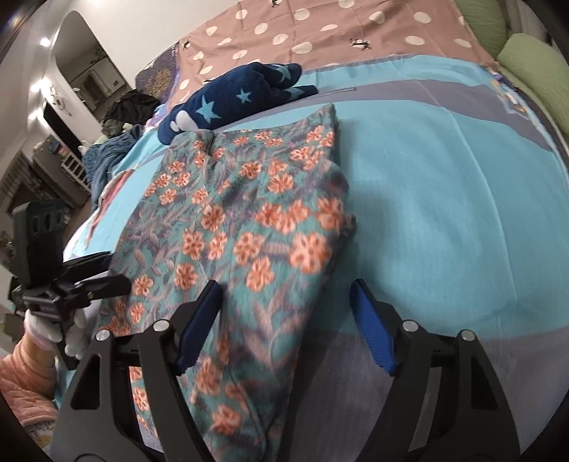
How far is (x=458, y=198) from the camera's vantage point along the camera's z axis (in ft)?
0.371

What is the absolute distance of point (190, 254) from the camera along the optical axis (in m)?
0.136

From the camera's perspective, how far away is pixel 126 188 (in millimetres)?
367

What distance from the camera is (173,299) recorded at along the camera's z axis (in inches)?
4.71

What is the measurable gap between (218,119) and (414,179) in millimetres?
344

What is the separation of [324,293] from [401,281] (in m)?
0.043

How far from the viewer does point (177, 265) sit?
13.1cm

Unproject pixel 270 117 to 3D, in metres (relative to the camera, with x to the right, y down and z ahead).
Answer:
(-0.019, -0.144, 0.266)

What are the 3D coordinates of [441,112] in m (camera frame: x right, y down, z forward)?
(0.172, -0.123, 0.169)

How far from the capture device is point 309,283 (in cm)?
8.8

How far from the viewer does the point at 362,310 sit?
90mm

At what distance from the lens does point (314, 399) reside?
8.2cm

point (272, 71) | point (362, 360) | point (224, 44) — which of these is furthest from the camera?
point (224, 44)

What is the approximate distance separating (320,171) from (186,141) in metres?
0.192

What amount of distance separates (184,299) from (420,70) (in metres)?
0.575

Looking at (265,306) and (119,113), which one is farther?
(119,113)

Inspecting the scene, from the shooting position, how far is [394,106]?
0.638 ft

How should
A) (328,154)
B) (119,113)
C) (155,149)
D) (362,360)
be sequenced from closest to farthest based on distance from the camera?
(362,360) < (328,154) < (155,149) < (119,113)

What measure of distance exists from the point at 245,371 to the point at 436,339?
8.0 centimetres

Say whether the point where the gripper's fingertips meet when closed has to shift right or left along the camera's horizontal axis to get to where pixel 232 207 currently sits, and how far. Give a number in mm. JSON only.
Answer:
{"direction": "left", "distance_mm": 38}

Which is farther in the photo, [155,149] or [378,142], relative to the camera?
[155,149]

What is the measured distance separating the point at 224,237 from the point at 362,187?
0.100 m

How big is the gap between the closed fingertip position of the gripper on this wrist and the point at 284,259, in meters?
0.038

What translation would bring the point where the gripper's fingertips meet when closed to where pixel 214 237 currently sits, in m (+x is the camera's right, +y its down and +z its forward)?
(-0.048, -0.028, 0.013)

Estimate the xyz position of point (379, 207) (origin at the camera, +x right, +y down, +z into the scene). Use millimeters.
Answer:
(61, -11, 131)

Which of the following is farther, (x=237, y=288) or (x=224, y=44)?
(x=224, y=44)

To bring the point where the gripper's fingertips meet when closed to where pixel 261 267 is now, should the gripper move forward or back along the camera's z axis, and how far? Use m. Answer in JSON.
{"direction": "back", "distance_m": 0.027}
